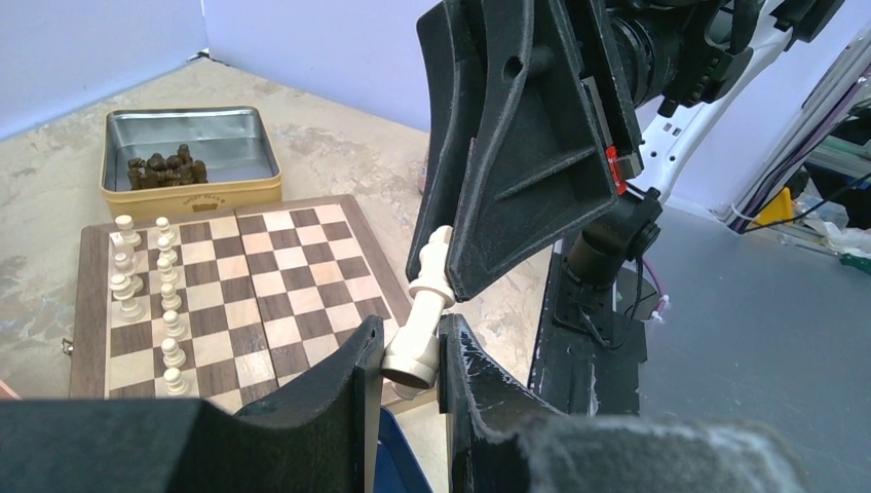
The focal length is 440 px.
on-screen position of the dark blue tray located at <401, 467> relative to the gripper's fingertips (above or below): below
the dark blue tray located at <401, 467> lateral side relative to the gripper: left
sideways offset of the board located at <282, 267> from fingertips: left by 158 mm
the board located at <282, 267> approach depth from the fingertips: 216 mm
